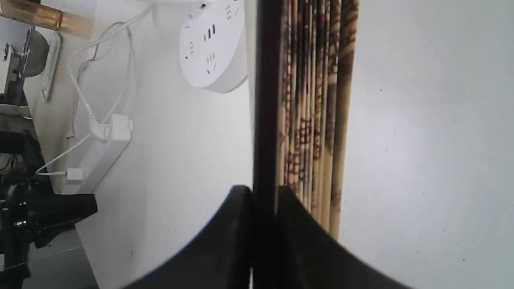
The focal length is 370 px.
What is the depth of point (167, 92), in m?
0.556
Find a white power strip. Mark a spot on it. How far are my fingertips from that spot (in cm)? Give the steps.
Where the fingertips would meet: at (260, 213), depth ~ 12.1 cm
White power strip: at (104, 151), depth ~ 66.5 cm
Ahead = object depth - fingertip depth = 66.5 - 12.1 = 54.4 cm
Right of the fingertips ~ -28.2 cm
Down from the fingertips ~ 2.2 cm
Distance = sqrt(ahead**2 + right**2 + down**2) = sqrt(54.4**2 + (-28.2)**2 + 2.2**2) = 61.3 cm
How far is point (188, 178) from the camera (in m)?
0.475
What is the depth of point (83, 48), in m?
1.016
